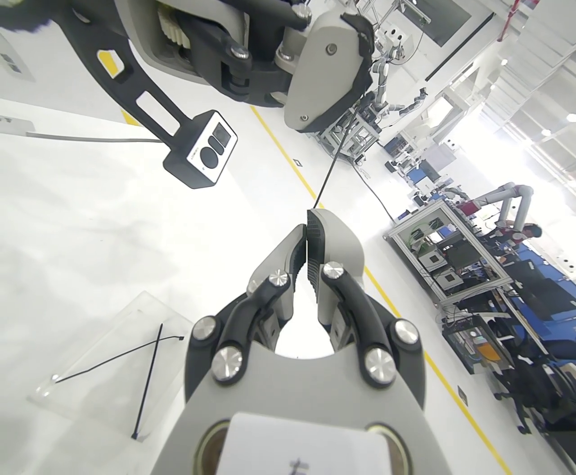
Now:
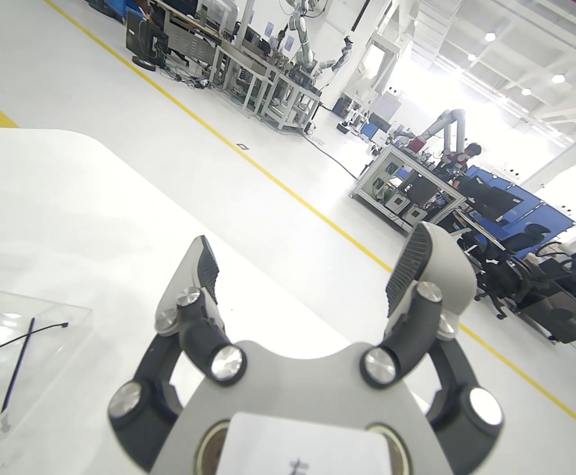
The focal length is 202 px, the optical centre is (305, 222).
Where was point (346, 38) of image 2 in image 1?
[422, 89]
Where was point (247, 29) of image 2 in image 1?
hidden
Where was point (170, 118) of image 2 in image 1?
[245, 124]
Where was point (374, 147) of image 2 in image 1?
[417, 194]
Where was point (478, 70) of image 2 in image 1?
[550, 147]
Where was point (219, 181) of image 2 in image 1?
[270, 190]
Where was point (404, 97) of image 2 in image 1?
[461, 153]
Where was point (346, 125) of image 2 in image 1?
[395, 164]
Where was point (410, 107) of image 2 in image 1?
[465, 164]
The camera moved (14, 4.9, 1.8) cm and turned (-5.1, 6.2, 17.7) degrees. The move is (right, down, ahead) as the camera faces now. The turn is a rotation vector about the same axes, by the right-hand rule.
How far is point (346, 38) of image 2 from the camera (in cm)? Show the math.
Match in image 1: (422, 89)
Lens distortion: small
Without the rotation = (422, 89) rotated by (5.1, -6.2, -17.7) degrees = (353, 41)
Disparity in x = 353 - 346 = 7 px, too small to triangulate
Estimated depth: about 354.5 cm
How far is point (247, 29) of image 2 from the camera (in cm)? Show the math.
Match in image 1: hidden, so can't triangulate
Estimated depth: about 349.5 cm
